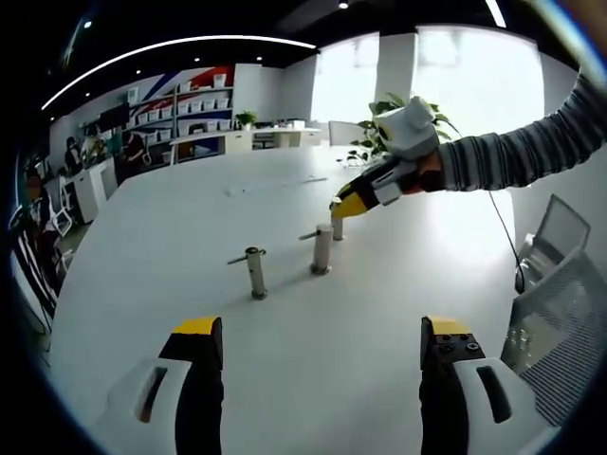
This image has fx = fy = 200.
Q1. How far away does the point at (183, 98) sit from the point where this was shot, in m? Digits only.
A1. 3.209

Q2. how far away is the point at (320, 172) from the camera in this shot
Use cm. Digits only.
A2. 67.0

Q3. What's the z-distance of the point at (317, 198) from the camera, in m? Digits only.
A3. 0.462

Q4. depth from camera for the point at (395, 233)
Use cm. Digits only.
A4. 35.2

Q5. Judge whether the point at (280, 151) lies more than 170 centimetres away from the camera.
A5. No.

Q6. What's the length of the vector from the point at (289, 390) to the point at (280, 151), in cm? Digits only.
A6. 106.4

